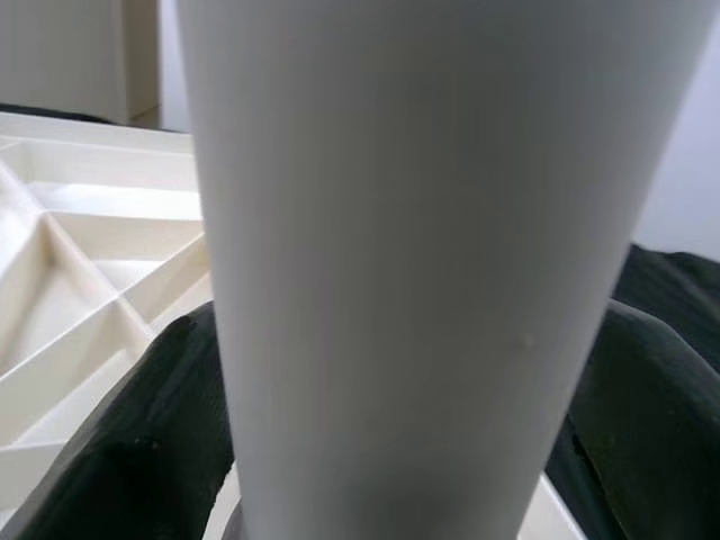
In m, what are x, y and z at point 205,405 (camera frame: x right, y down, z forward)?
(-0.022, 0.020, 0.065)

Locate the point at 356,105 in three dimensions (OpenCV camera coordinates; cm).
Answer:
(0.0, -1.5, 4.2)

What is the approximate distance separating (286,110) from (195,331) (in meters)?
0.041

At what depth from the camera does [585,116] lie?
43 mm

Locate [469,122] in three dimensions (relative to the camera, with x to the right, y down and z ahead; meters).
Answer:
(0.010, -0.013, 0.041)

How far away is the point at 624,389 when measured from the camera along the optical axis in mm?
69

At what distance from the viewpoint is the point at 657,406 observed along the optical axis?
2.50 inches

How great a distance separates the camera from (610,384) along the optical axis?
0.234ft

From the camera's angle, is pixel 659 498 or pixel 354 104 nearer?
pixel 354 104

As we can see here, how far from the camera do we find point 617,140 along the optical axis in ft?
0.151

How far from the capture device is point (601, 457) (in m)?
0.072

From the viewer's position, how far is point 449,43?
0.039 meters

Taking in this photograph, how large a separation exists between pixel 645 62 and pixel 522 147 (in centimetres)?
1.5

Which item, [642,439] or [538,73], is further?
[642,439]

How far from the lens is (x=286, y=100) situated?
0.045 metres

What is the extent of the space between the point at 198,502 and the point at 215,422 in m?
0.011

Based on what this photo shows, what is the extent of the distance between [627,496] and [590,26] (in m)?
0.066

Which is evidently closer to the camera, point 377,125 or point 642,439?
point 377,125

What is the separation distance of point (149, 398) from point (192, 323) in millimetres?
15

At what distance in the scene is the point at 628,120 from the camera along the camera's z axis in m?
0.046
